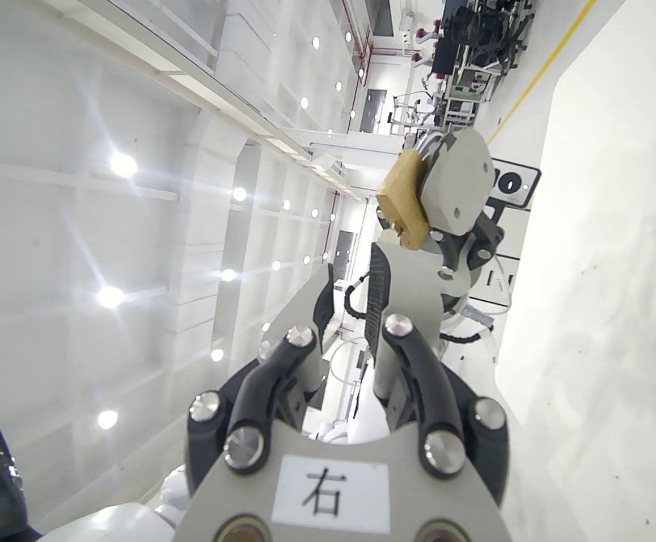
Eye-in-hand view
deeper of the point at <166, 204> and the point at <269, 370>:
the point at <166, 204>
proximity winner the point at <124, 35> vs the point at <224, 1>:
the point at <124, 35>
estimated 3D distance, the point at <199, 184> to the point at <171, 137>:
2 feet
camera depth of the point at <156, 241>:
11 feet
point-to-point distance the point at <156, 241>–the point at <124, 35>:
7 feet
